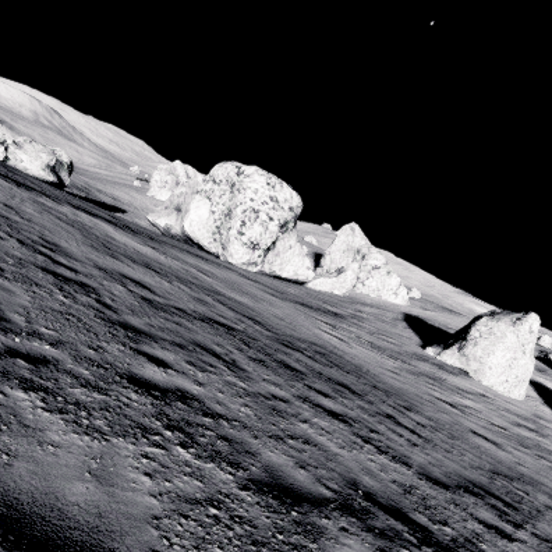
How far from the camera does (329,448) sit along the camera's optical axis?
6.39 metres

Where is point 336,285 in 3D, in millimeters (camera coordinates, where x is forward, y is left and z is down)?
(42269, -5810, 1084)

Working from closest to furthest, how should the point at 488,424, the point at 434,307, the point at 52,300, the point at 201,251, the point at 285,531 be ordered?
the point at 285,531
the point at 52,300
the point at 488,424
the point at 201,251
the point at 434,307

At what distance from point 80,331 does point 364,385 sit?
8.65m

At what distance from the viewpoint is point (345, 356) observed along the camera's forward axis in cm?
1576

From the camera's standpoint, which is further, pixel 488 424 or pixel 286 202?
pixel 286 202

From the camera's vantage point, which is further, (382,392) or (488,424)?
(488,424)

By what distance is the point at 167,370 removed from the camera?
6358 mm

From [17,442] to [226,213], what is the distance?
102 feet

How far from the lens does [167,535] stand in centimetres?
301

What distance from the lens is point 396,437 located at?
8.84m

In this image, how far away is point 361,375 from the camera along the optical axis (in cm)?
1377

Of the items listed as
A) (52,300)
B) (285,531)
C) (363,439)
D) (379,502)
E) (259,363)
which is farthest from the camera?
(259,363)

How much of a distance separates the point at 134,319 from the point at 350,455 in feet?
14.4

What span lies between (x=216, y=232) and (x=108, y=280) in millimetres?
24471

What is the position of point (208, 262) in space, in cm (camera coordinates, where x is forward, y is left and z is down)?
(2550, 376, -59)

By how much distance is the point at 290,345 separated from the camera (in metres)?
13.1

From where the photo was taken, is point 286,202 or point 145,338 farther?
point 286,202

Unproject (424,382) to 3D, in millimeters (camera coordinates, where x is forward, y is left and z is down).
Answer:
(18228, -6285, 4561)

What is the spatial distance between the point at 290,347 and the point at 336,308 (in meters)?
18.4

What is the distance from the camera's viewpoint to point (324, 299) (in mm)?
35058

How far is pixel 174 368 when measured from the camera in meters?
6.55

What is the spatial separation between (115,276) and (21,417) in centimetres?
740
